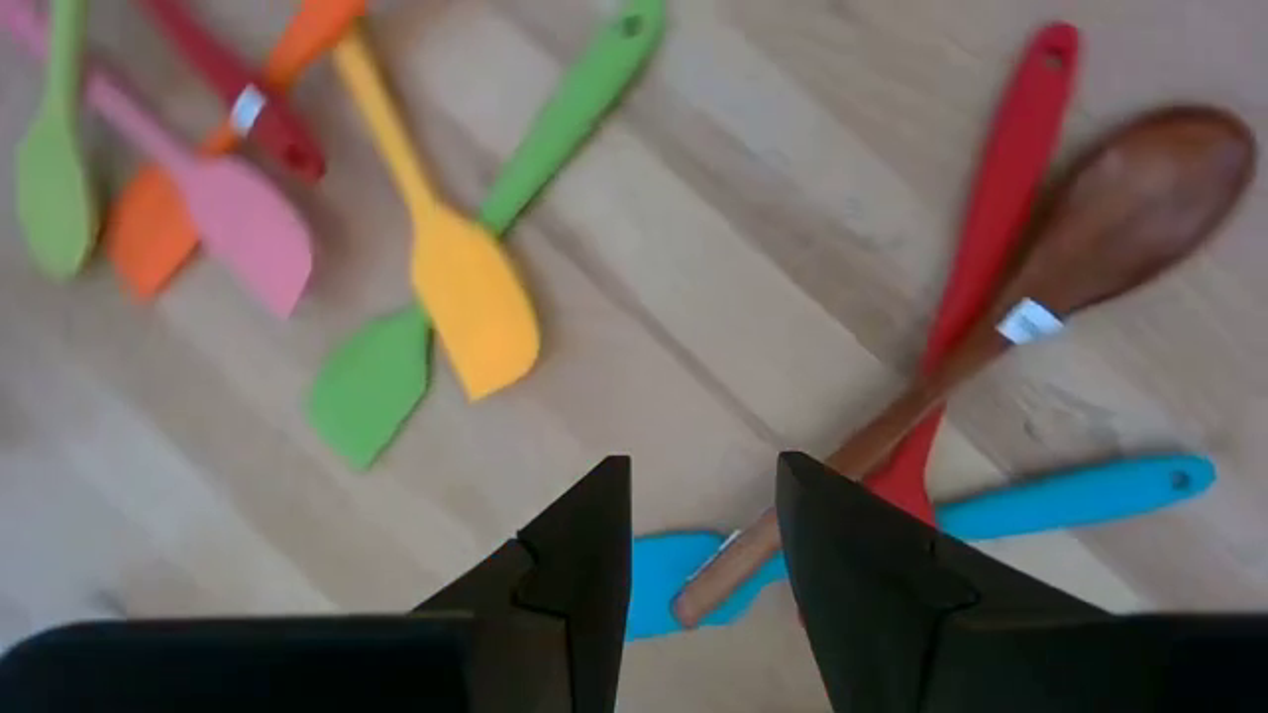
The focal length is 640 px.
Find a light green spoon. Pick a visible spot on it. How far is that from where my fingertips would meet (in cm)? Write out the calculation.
Where the fingertips would meet: pixel (698, 475), depth ≈ 11.0 cm
Light green spoon: pixel (48, 161), depth ≈ 25.1 cm
Forward = object depth - fingertip depth = 25.1 - 11.0 = 14.1 cm
Right of the fingertips ≈ -24.3 cm
Down from the fingertips ≈ -9.9 cm
Straight-line distance = √(forward² + right² + down²) = √(14.1² + (-24.3)² + (-9.9)²) = 29.8 cm
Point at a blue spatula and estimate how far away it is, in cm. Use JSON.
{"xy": [1031, 504], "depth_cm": 20.0}
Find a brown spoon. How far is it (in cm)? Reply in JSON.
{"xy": [1080, 250], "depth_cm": 17.4}
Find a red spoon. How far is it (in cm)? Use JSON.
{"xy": [991, 236], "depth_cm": 18.7}
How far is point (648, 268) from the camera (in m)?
0.222
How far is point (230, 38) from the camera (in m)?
0.241
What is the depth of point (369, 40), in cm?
23.0
